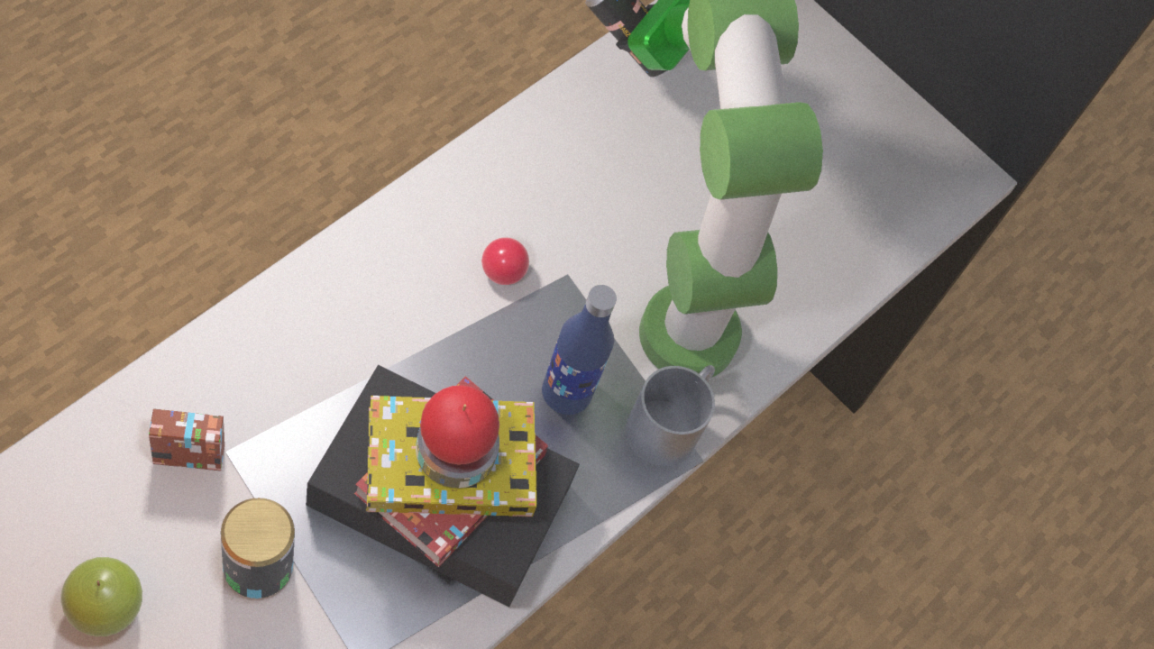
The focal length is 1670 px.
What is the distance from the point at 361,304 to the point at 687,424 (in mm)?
407

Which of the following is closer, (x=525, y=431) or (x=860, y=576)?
(x=525, y=431)

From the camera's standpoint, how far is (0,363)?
261.3cm

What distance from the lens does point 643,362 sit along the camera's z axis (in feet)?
6.500

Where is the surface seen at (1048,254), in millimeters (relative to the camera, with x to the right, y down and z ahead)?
(860, -128, 3046)

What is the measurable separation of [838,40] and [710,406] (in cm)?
64.8

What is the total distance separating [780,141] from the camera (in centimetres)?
165.8

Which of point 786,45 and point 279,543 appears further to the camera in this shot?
point 786,45

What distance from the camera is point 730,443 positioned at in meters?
2.761

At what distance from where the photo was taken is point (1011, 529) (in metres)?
2.773

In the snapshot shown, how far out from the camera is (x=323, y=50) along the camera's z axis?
2.988 m

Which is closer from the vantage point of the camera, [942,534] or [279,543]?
[279,543]

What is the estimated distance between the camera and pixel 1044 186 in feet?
10.227

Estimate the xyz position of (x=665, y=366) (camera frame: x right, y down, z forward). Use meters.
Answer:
(0.104, 0.049, 1.962)

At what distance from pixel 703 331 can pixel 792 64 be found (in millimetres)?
492

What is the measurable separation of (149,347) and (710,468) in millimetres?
927

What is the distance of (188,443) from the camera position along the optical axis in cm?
176.7
